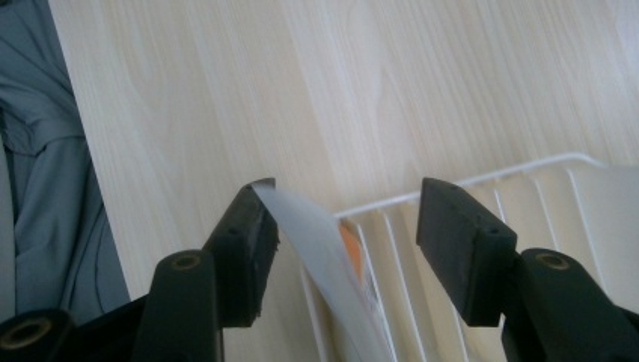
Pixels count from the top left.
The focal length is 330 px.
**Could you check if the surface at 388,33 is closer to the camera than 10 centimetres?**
No.

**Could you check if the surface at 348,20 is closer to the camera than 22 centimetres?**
No.

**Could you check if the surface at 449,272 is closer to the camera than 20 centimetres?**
Yes.

